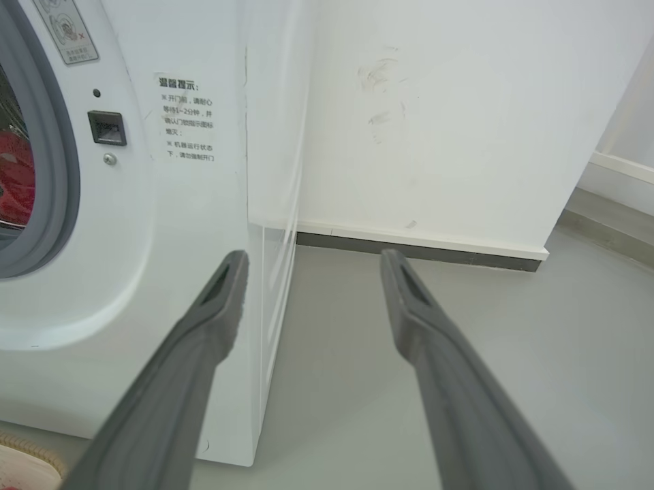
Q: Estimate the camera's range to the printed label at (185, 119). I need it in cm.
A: about 19.2 centimeters
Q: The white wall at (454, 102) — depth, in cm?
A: about 74.2 centimeters
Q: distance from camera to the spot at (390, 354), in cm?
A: about 69.3 centimeters
